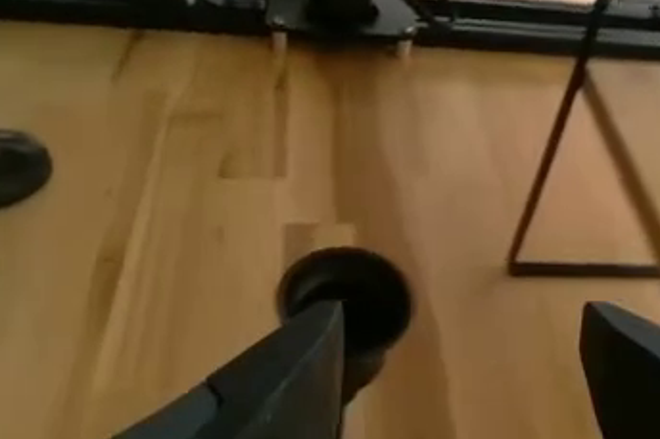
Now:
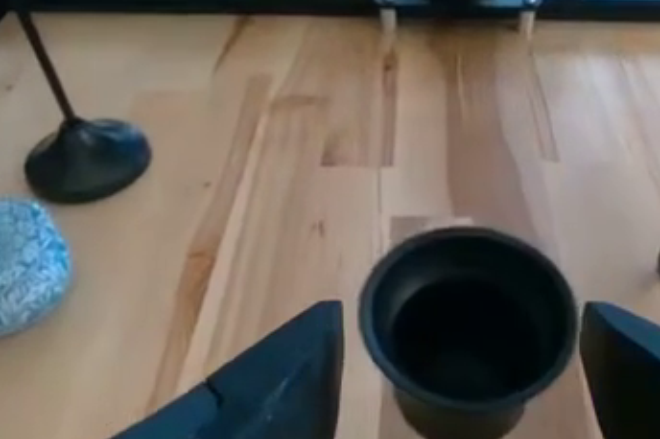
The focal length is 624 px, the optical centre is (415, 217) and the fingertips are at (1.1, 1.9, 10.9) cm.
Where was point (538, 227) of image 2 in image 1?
[407, 232]
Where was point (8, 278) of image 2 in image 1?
out of view
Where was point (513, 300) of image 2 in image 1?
[379, 296]
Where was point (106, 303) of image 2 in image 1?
[17, 306]
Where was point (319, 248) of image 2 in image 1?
[219, 252]
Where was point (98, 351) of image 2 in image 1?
[12, 350]
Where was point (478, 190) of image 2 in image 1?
[359, 200]
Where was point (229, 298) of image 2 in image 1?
[137, 299]
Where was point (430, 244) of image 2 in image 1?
[327, 261]
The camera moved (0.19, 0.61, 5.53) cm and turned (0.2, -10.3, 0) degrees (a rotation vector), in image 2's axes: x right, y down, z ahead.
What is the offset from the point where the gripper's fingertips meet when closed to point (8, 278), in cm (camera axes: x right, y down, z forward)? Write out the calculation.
In image 1: out of view, so can't triangulate
Depth ≈ 26.1 cm
Right of the camera ≈ -17.2 cm
Down from the camera ≈ 2.6 cm
From the fingertips = (right, down, depth) - fingertips = (-17.2, 2.6, 26.1) - (1.1, 1.9, 10.9) = (-18.3, 0.7, 15.2) cm
Would the fingertips close on that exact spot? no
